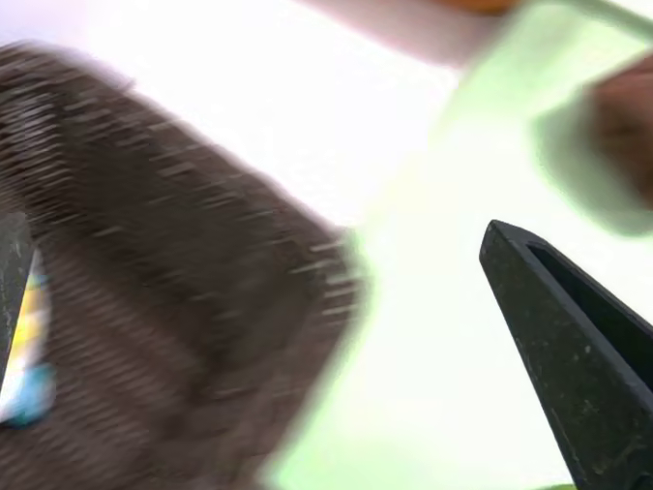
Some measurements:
Relative to the camera, the surface at x=17, y=486 is deeper than the surface at x=600, y=326 by 0.159 meters.
The range from the camera to the surface at x=376, y=33 is 0.430 meters.
The estimated depth of the surface at x=617, y=20 from the camera is 0.454 meters.
The range from the camera to the surface at x=539, y=63 is 0.432 meters.
Along the camera's viewing axis, the surface at x=273, y=153 is 0.379 meters out.
The z-distance from the camera to the surface at x=284, y=229 is 0.241 meters.
The surface at x=284, y=229 and the surface at x=273, y=153 are 0.147 meters apart.
